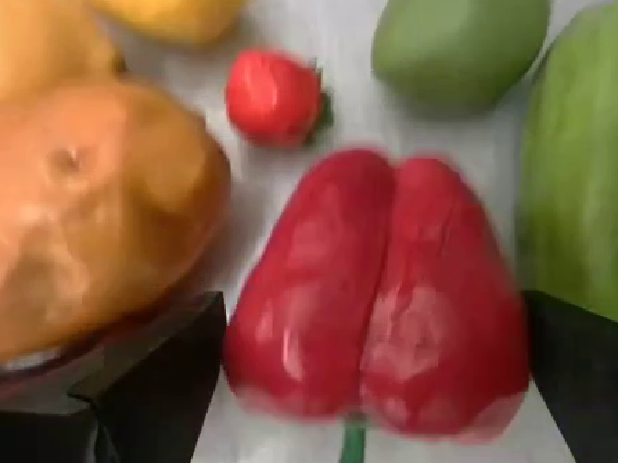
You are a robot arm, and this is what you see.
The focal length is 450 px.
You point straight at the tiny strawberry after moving three centimetres to the left and five centimetres up.
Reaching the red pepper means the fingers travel zero centimetres to the right, one centimetre up and two centimetres back.
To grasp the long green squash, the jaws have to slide right.
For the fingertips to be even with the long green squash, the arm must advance two centimetres.
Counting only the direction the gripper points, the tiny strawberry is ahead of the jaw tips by four centimetres.
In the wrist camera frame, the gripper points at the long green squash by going up.
